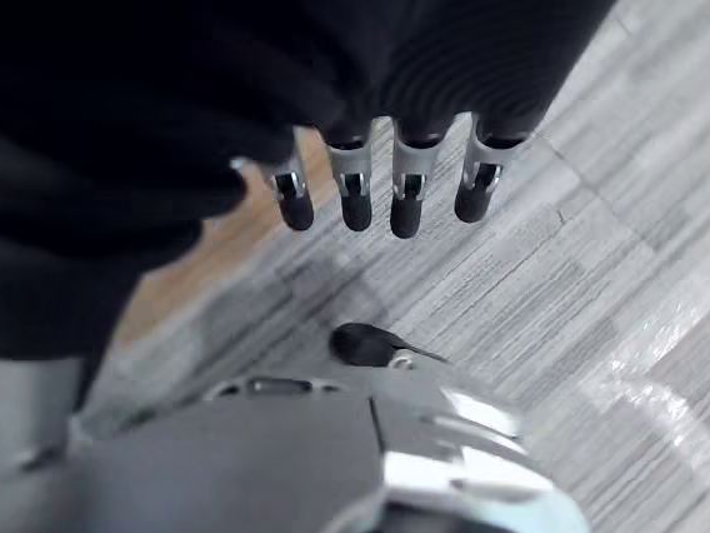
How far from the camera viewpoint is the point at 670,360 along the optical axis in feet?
1.67

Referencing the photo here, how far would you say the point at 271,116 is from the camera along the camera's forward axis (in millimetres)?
83

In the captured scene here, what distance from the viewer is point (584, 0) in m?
0.07

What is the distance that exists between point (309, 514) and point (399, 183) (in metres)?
0.14

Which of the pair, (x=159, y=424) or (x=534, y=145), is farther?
(x=534, y=145)

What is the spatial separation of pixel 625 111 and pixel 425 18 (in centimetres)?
62.2

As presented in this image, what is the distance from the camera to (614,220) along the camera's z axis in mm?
532

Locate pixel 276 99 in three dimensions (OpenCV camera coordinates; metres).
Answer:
(-0.015, -0.033, 0.079)

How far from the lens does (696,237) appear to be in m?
0.53

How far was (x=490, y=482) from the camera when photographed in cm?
12.9

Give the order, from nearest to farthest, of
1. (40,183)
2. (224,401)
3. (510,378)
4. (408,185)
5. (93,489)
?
(40,183) → (93,489) → (224,401) → (408,185) → (510,378)

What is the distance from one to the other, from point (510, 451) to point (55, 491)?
0.507 ft

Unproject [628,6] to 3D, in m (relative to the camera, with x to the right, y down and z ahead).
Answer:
(0.384, -0.365, 0.564)

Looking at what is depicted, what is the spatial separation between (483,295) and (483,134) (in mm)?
430

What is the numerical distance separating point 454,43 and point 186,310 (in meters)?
0.53

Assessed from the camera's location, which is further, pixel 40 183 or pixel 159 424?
pixel 159 424

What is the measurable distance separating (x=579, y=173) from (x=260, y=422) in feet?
1.83

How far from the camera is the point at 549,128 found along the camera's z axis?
54.9 centimetres

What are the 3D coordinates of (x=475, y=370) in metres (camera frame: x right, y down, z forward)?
(0.159, 0.138, 0.514)

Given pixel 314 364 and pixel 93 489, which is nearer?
pixel 93 489

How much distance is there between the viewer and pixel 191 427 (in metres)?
0.14

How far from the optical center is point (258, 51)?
7.1 centimetres

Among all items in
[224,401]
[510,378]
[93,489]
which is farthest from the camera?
[510,378]
